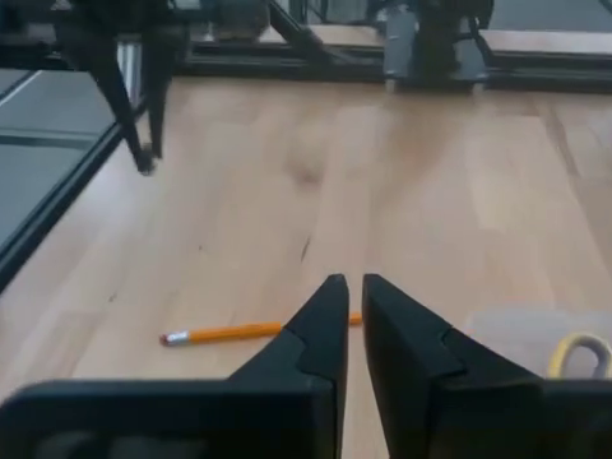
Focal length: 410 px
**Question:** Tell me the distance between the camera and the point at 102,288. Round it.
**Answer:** About 33 centimeters.

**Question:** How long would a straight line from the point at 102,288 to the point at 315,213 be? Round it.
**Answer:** About 18 centimeters.

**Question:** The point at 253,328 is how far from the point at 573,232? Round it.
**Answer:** About 28 centimeters.

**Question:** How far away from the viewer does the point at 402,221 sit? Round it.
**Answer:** About 36 centimeters.

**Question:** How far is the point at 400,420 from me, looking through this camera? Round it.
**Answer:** About 8 centimeters.

